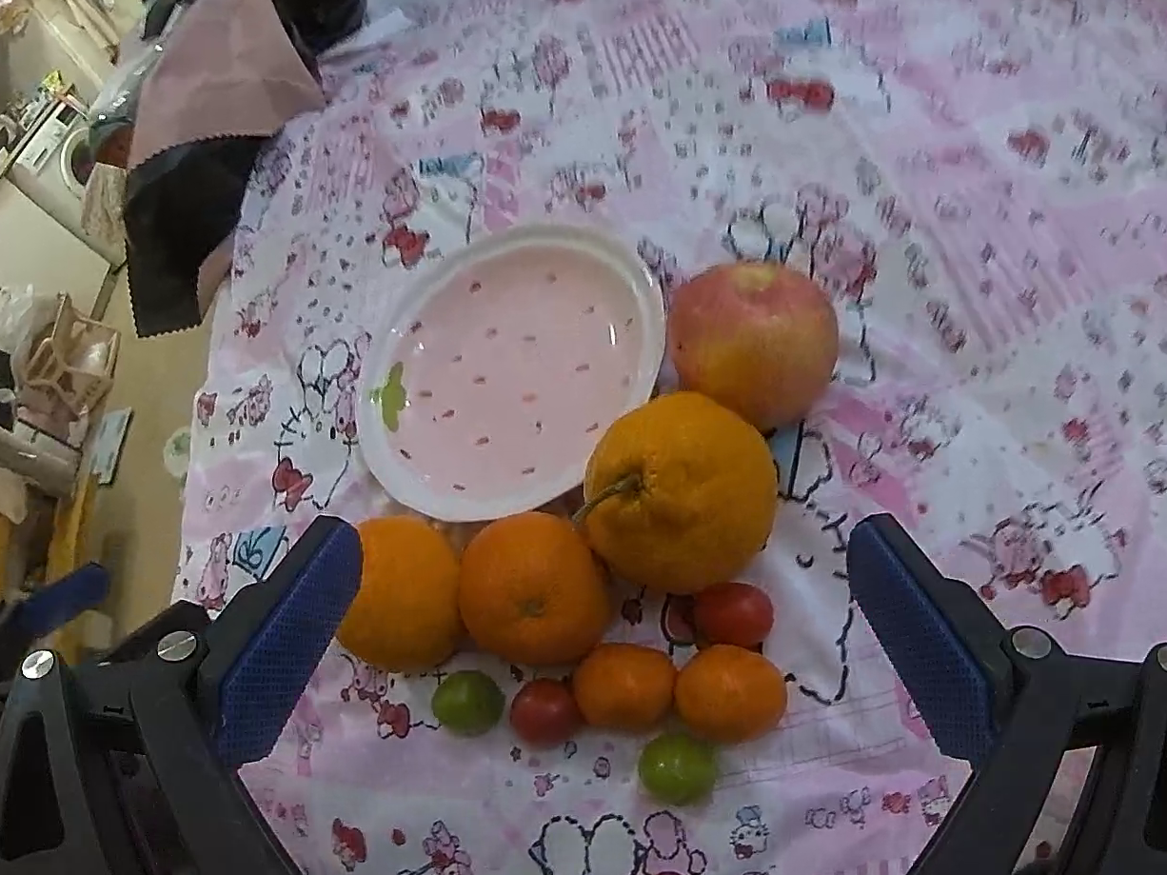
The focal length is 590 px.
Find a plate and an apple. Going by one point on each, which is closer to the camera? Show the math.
Plate: at (516, 378), depth ~ 35.4 cm
Apple: at (754, 345), depth ~ 24.2 cm
Compare the depths: 24.2 < 35.4
Closer to the camera: apple
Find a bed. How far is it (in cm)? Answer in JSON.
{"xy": [1058, 178], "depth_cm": 26.7}
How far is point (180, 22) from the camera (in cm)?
50.4
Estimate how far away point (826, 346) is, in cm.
24.7
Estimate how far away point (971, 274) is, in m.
0.268
